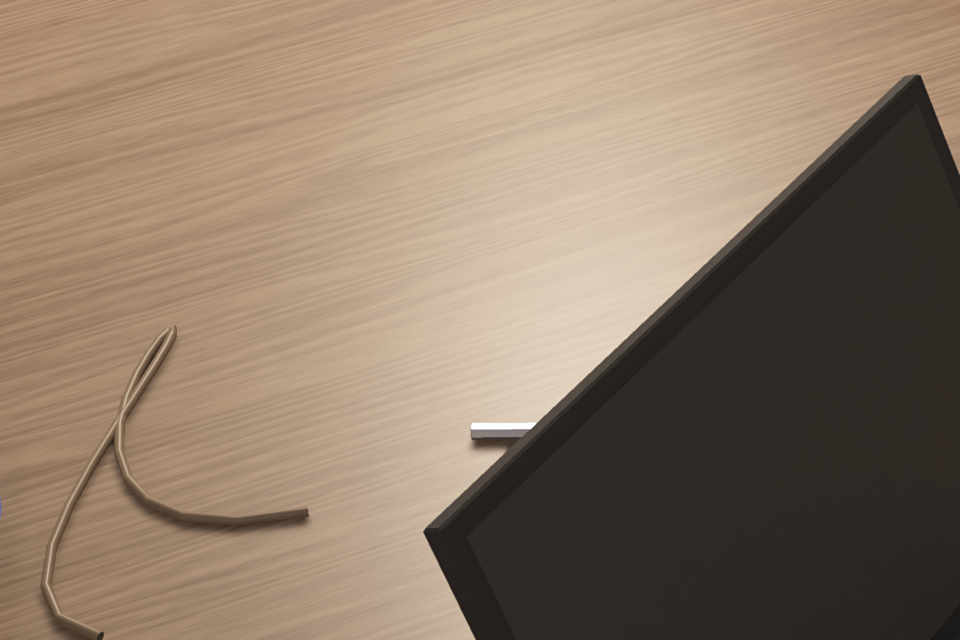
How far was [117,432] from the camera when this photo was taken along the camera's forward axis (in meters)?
1.28

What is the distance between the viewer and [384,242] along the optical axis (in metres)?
1.39

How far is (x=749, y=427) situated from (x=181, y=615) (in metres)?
0.28

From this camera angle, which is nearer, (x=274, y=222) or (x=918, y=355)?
(x=918, y=355)

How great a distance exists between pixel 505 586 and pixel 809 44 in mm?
622

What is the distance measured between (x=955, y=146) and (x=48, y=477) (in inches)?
19.01

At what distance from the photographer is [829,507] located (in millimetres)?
1081

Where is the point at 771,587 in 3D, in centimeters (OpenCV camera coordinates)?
(10.7, 9.9, 105.5)

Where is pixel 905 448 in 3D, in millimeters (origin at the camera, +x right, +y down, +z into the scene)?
(166, 50, 1116)

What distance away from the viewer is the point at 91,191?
4.726ft

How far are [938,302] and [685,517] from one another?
17.5 cm

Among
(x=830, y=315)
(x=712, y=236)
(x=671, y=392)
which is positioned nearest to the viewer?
(x=671, y=392)

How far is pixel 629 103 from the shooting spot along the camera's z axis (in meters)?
1.48

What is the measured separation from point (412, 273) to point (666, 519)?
14.90 inches

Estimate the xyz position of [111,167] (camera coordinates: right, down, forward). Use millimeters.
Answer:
(-188, -78, 1456)

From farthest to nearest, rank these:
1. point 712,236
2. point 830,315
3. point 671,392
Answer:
point 712,236, point 830,315, point 671,392

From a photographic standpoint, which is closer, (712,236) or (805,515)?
(805,515)

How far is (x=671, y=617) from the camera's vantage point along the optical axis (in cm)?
101.5

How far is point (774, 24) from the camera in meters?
1.53

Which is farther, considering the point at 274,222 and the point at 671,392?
the point at 274,222

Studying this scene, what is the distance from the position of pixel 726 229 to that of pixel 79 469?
0.34 metres

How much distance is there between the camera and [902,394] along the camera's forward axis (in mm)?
1117

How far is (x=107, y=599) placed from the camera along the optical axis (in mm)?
1200
